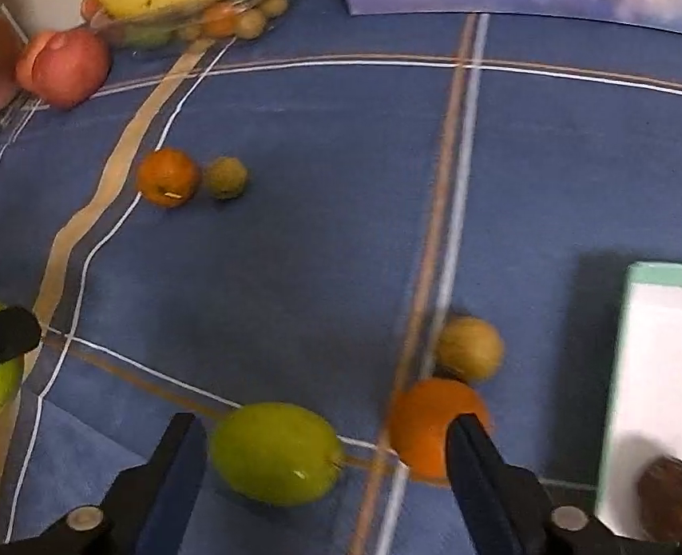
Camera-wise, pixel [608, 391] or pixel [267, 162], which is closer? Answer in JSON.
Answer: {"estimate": "pixel [608, 391]"}
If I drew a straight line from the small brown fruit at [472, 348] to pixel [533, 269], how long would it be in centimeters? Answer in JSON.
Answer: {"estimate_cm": 5.3}
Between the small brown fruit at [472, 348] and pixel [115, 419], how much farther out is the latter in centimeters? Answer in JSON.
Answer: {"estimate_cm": 4.4}
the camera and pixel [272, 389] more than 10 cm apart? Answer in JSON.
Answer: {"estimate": true}
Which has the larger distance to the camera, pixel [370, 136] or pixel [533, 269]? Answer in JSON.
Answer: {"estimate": "pixel [370, 136]"}
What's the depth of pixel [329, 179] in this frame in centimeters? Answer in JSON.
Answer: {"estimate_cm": 25.5}
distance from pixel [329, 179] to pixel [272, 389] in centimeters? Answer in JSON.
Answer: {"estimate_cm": 11.3}
